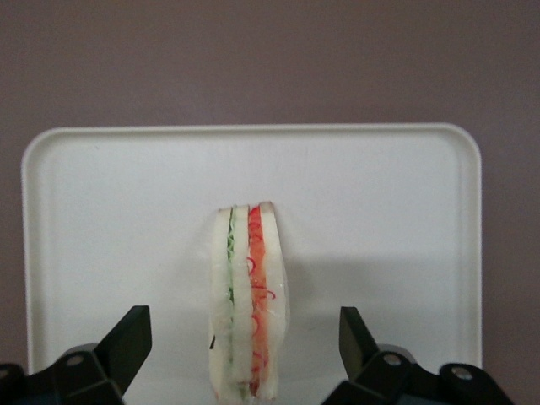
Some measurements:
* **in-plane offset from the gripper axis to the tray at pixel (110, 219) (inches; positive means left and up):** 4.7, 0.9
* **distance from fingertips to the sandwich (inches):** 1.9
* **the tray forward separation from the fingertips along the gripper's pointing direction (inches):** 4.3
